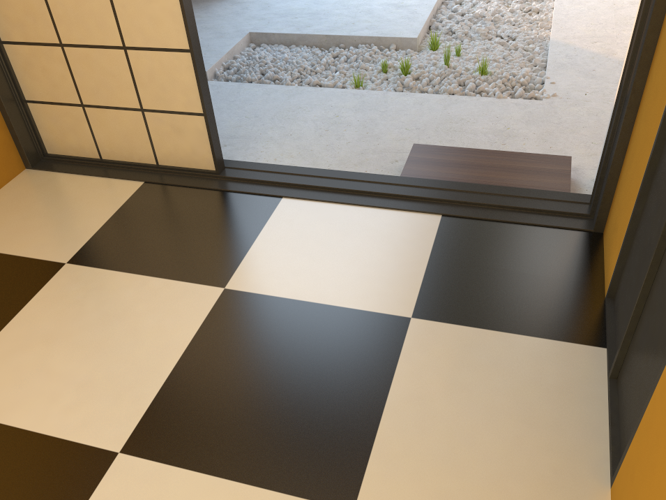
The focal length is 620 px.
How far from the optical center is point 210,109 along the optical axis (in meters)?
2.60

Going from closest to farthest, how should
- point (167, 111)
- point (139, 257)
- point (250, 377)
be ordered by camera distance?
point (250, 377), point (139, 257), point (167, 111)

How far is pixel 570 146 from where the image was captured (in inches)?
120

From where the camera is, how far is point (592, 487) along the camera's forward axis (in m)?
1.46

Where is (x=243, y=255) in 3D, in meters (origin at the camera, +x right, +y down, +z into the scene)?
(-0.34, 0.02, 2.30)

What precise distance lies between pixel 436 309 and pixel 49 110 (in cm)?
200

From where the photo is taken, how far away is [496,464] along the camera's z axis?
1531 mm

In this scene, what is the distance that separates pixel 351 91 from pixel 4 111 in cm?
186

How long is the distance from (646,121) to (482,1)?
3.46 metres

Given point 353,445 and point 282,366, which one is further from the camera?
point 282,366

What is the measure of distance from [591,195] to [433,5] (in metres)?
2.73

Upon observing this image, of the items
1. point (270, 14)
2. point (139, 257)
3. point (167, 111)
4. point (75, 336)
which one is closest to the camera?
point (75, 336)

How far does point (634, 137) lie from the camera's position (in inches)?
77.8

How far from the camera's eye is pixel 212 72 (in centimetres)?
404

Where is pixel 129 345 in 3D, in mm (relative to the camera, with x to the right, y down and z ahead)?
(-656, 306, 1954)

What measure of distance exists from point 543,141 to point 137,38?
75.8 inches

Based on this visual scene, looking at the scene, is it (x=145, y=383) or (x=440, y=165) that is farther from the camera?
(x=440, y=165)

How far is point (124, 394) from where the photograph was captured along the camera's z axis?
70.4 inches

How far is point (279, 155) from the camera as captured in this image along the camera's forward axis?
3.16 metres

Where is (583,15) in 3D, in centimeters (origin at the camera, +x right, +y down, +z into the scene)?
(174, -162, 447)

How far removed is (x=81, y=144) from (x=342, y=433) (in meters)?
2.00

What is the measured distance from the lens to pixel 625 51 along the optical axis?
3.92 metres

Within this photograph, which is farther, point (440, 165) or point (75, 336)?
point (440, 165)
